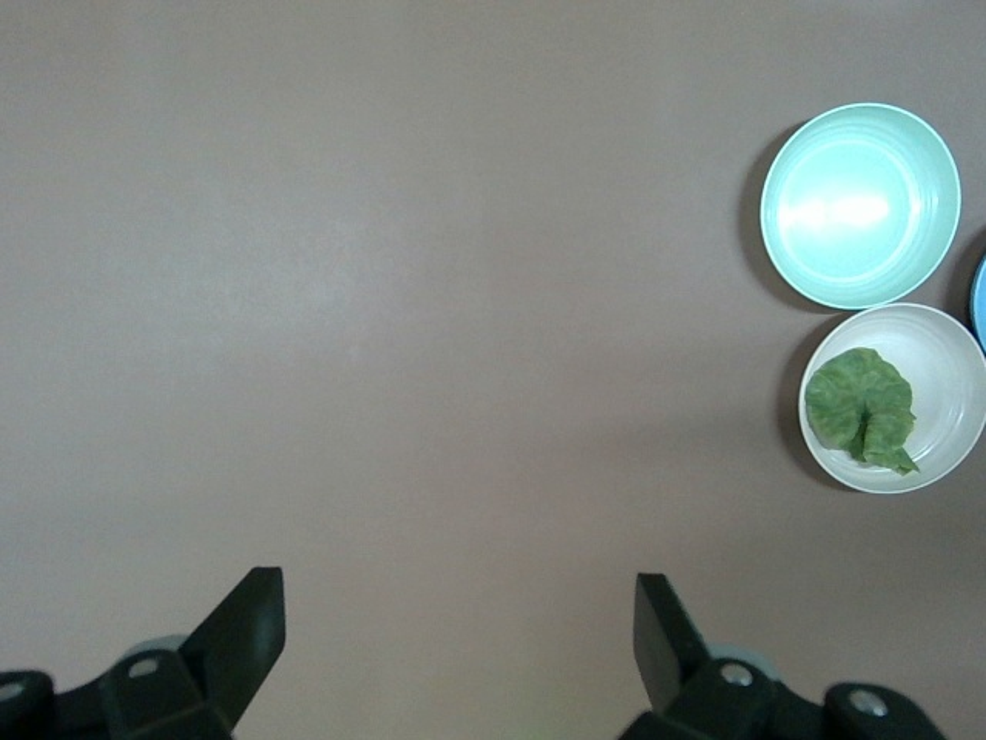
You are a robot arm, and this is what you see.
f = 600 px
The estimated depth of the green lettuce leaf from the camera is 61.1 centimeters.
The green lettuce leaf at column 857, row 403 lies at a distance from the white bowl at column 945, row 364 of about 10.2 centimeters.
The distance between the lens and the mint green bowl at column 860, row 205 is 60.2 centimeters.
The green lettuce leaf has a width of 10.0 centimeters.
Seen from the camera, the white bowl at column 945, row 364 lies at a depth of 61.4 centimeters.
